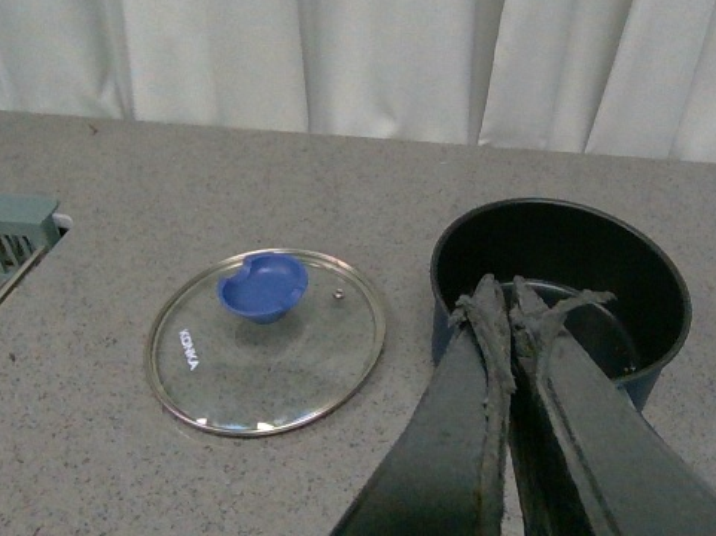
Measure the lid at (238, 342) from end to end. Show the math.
Physical size: about 16.9 cm
Edge pixels: (148, 342), (381, 342)
Size in pixels = 381 - 148 = 233 px
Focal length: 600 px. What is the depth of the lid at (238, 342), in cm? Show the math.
Distance = focal length * physical size / size in pixels = 600 * 16.9 / 233 = 43.5 cm
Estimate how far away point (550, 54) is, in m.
0.614
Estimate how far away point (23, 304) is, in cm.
45.5
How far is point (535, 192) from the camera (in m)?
0.620
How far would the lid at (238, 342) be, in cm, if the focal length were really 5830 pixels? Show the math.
Distance = focal length * physical size / size in pixels = 5830 * 16.9 / 233 = 422.9 cm
